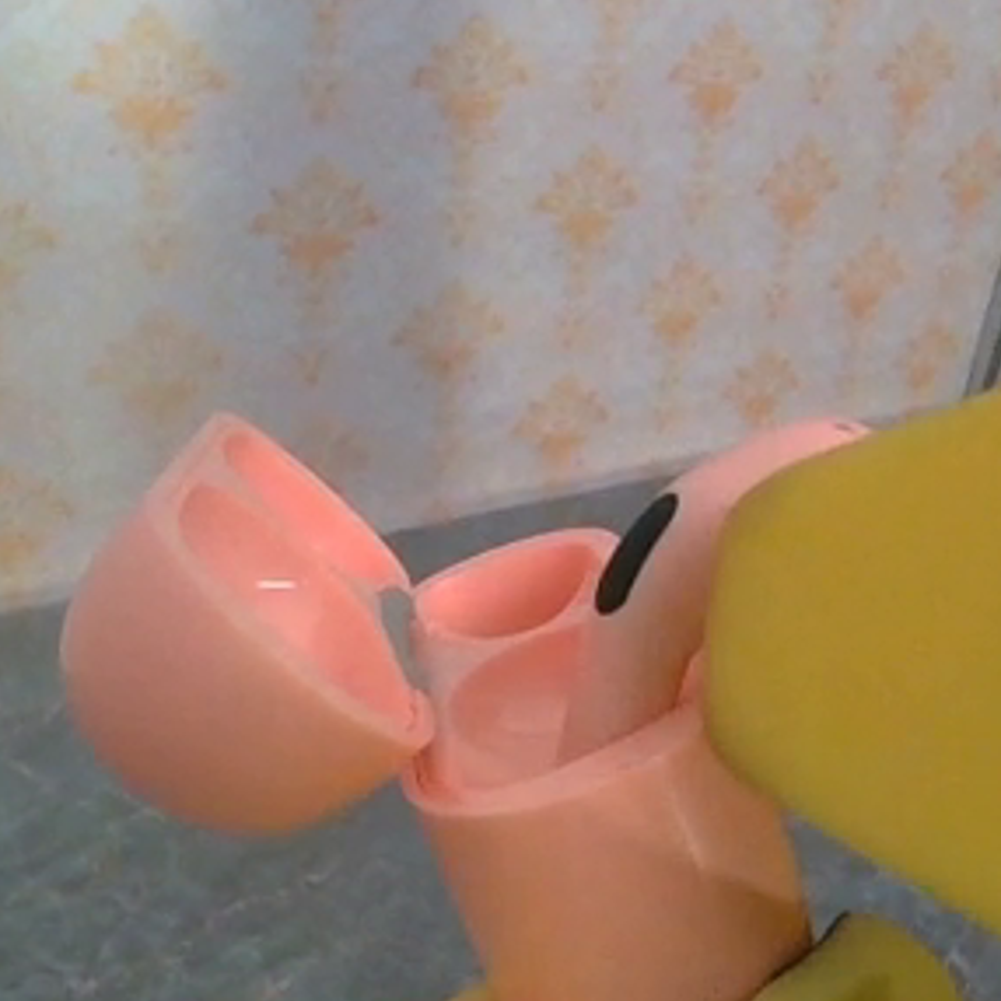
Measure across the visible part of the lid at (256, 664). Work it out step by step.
Physical size ~ 1.9 cm
Endpoints: (121, 528), (375, 783)
Apparent size = sqrt((375 - 121)**2 + (783 - 528)**2) = 360 px
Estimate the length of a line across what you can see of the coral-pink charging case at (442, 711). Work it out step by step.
Physical size ~ 4.6 cm
Endpoints: (138, 505), (801, 955)
Apparent size = sqrt((801 - 138)**2 + (955 - 505)**2) = 801 px
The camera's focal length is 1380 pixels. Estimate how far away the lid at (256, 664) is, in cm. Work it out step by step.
Distance from the camera = focal length * physical size / apparent size = 1380 * 1.9 / 360 = 7.3 cm
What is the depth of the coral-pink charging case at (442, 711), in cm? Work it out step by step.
Distance from the camera = focal length * physical size / apparent size = 1380 * 4.6 / 801 = 7.9 cm
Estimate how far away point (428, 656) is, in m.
0.087
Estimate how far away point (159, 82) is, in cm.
54.3
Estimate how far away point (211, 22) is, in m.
0.543
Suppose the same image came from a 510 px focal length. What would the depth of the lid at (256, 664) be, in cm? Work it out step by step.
Distance from the camera = focal length * physical size / apparent size = 510 * 1.9 / 360 = 2.7 cm
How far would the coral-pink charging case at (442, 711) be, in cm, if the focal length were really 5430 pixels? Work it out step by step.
Distance from the camera = focal length * physical size / apparent size = 5430 * 4.6 / 801 = 31.2 cm
